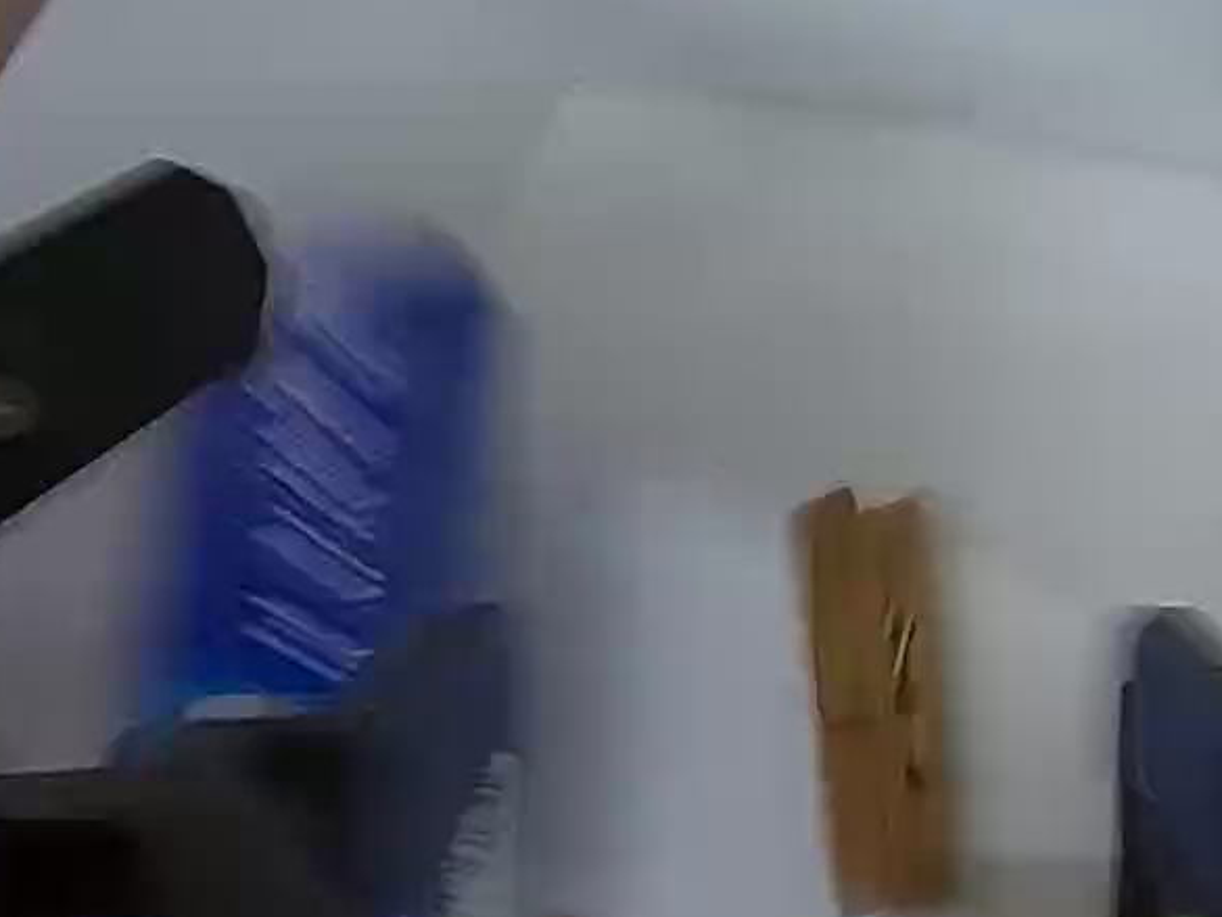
1. Determine the physical width of the wooden clothespin at (882,688).
roughly 0.8 inches
2. For the log: distance between the blue packet at (339,458) and the wooden clothespin at (882,688)?
Roughly 3.7 inches.
